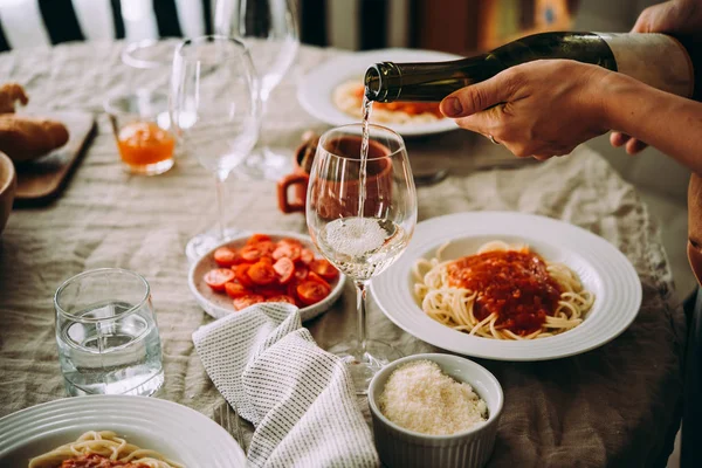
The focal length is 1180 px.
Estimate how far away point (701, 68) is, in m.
1.14
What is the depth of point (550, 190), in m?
1.33
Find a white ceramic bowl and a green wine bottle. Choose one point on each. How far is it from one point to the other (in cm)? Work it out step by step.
White ceramic bowl: at (225, 302), depth ≈ 109.5 cm
Green wine bottle: at (580, 47), depth ≈ 108.5 cm
Offset in the image plane ≈ 40.5 cm
Depth offset = 109.5 − 108.5 = 1.0 cm
Total distance = √(offset in the image plane² + depth offset²) = √(40.5² + 1.0²) = 40.5 cm
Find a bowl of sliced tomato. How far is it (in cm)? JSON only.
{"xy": [265, 275], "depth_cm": 110.3}
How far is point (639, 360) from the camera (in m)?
1.04
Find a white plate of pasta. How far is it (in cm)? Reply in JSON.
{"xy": [509, 287], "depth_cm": 109.6}
